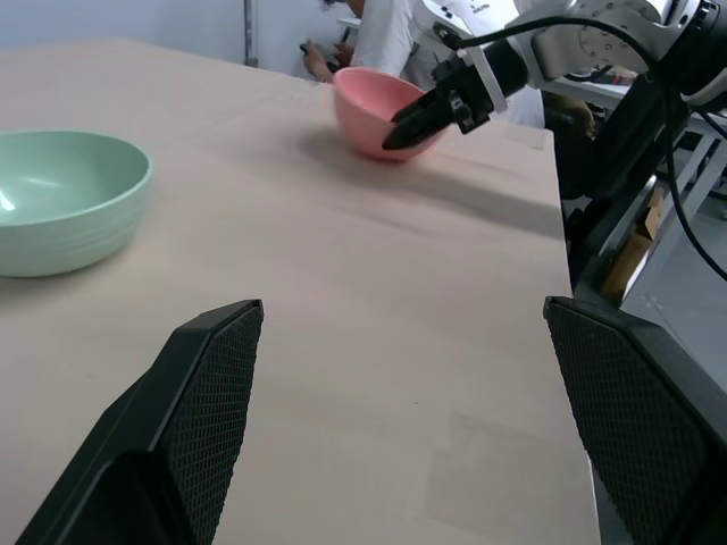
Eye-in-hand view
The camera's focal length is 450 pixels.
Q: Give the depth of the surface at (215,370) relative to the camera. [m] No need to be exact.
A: 0.07 meters.
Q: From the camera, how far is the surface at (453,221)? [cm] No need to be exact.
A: 40 centimeters.
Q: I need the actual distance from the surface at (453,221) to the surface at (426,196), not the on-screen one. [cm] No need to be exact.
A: 5 centimeters.
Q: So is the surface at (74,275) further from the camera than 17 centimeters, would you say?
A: Yes.
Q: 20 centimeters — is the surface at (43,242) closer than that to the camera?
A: No.
